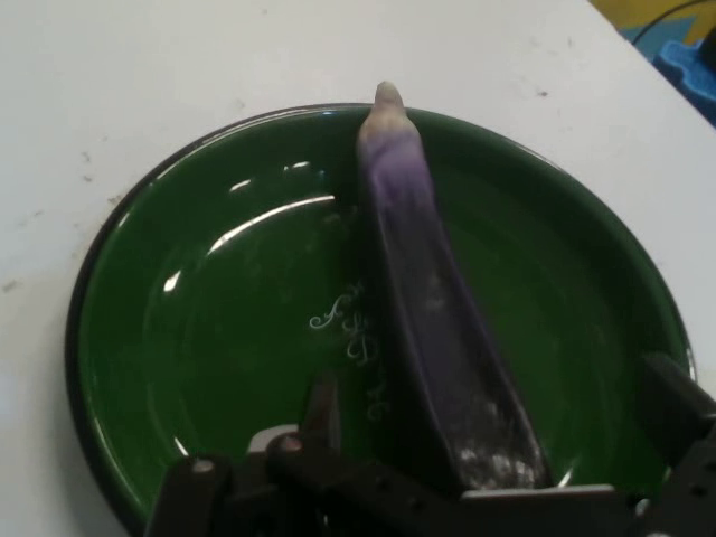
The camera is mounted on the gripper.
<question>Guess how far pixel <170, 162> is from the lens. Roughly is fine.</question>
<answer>27 centimeters.</answer>
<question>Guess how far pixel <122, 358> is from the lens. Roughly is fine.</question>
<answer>23 centimeters.</answer>
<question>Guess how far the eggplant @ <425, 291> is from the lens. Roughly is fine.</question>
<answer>25 centimeters.</answer>
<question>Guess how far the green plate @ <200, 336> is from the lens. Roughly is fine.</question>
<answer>26 centimeters.</answer>
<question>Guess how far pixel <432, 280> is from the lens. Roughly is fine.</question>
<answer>25 centimeters.</answer>
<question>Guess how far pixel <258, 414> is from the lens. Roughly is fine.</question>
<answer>25 centimeters.</answer>
